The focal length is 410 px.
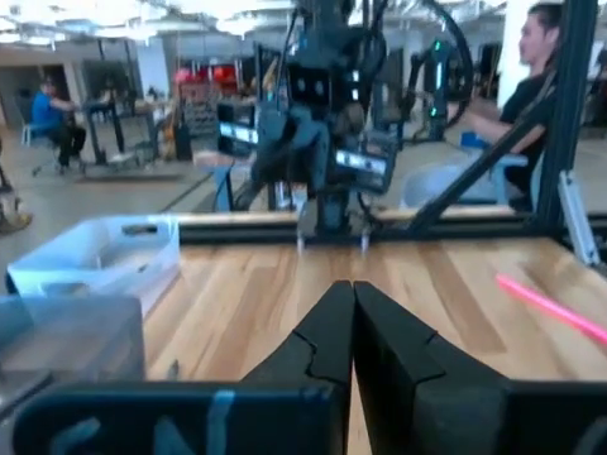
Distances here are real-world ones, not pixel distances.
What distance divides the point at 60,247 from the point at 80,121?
4.844 metres

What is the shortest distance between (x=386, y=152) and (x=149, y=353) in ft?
1.056

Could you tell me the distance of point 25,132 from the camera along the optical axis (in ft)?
15.332

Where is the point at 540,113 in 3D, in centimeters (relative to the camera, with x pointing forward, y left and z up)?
(60.3, -35.9, 17.3)

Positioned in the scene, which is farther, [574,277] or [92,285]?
[574,277]

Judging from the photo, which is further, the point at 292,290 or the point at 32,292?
the point at 292,290

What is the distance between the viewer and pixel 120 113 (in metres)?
4.723

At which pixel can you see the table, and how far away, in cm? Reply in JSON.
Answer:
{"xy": [419, 285], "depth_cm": 54.2}

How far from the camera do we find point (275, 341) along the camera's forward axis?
17.38 inches

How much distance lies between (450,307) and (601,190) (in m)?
3.408

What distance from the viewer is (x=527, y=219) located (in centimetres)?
68.0

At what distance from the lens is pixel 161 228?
24.76 inches

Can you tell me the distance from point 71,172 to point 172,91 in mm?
1533

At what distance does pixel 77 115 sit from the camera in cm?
468.1

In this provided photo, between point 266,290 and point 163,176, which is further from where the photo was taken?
point 163,176

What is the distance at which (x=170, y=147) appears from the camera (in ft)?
15.864

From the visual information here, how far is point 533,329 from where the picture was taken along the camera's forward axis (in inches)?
16.88

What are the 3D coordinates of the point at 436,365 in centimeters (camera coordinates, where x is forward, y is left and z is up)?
(6.2, -2.1, -2.1)
